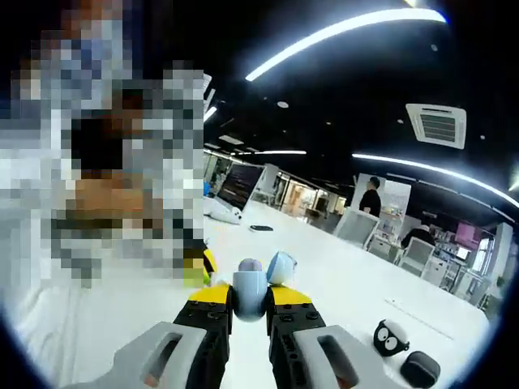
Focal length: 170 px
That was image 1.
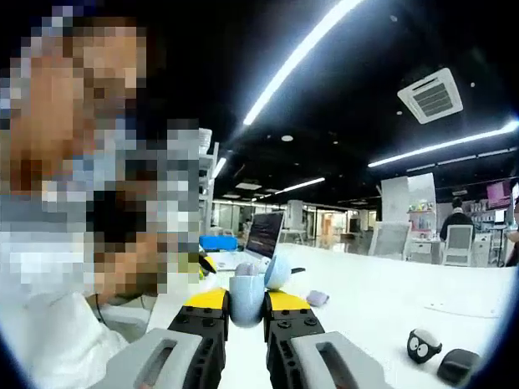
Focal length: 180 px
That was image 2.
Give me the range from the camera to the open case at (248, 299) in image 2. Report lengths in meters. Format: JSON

{"estimate_m": 0.089}

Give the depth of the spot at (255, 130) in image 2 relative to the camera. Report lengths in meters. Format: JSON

{"estimate_m": 3.256}

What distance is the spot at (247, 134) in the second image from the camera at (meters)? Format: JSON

{"estimate_m": 3.408}

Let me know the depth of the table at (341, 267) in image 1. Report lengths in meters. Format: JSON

{"estimate_m": 0.489}

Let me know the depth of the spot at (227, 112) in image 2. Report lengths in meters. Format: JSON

{"estimate_m": 2.785}

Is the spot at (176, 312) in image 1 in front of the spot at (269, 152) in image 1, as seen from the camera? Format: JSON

{"estimate": true}

